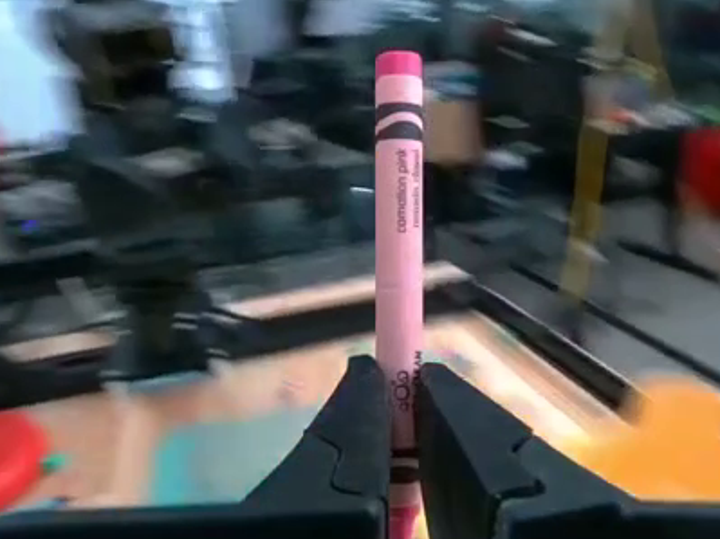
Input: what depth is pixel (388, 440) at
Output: About 7.2 cm.
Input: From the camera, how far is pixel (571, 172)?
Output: About 256.3 cm.
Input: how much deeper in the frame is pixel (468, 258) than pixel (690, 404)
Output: About 313.2 cm.
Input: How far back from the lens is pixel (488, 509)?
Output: About 6.1 cm.
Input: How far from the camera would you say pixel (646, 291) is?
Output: About 283.4 cm.
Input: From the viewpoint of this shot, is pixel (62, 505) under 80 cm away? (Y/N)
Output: Y.
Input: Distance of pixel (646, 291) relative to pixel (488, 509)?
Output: About 309.8 cm.
